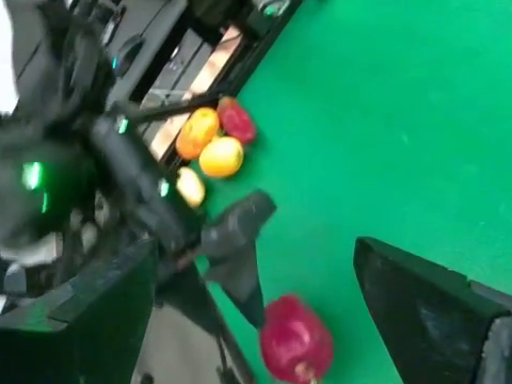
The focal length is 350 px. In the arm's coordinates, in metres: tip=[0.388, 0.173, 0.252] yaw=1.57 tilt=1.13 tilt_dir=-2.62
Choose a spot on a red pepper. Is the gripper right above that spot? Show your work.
Red pepper: pixel (298, 345)
Where the gripper would land: (492, 339)
Offset right in the picture ≈ -0.134 m
Offset up in the picture ≈ 0.003 m
Picture right, in the arm's axes = (cos(yaw), sin(yaw)) = (cos(1.57), sin(1.57)) = (0.001, 1.000)
Picture up, in the arm's axes = (-sin(yaw), cos(yaw)) = (-1.000, 0.001)
Move = offset right * picture right + offset up * picture up = -0.134 * (0.001, 1.000) + 0.003 * (-1.000, 0.001) = (-0.003, -0.134) m
Goal = tip + move = (0.388, 0.173) + (-0.003, -0.134) = (0.385, 0.039) m
Length of the move = sqrt((-0.003)^2 + (-0.134)^2) = 0.134 m
Lined up (within 0.02 m)? 0.134 >= 0.02, so no
